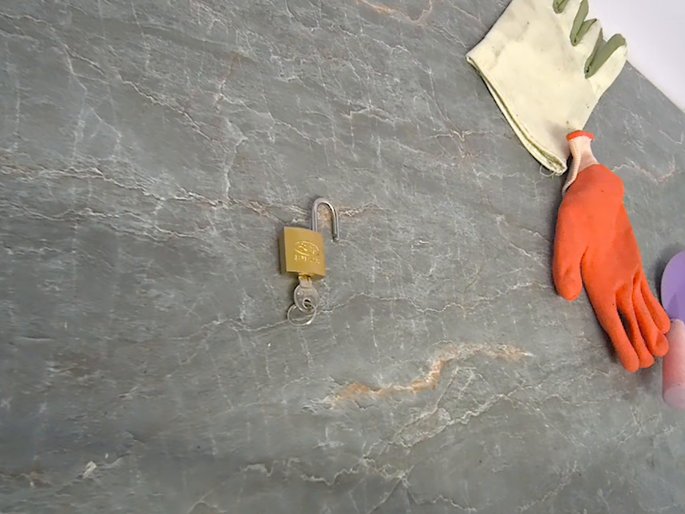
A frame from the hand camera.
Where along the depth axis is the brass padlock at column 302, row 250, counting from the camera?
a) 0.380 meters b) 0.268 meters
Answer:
b
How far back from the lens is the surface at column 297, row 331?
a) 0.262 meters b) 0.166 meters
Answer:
a
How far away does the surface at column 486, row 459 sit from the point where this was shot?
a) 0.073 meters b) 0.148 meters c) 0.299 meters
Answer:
c
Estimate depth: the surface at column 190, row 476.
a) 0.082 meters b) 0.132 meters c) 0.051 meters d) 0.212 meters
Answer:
d
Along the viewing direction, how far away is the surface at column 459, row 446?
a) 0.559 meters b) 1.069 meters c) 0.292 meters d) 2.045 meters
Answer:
c
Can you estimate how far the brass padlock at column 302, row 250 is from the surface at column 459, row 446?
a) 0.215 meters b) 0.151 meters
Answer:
b
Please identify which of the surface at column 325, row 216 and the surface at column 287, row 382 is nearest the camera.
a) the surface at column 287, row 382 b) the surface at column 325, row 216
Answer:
a
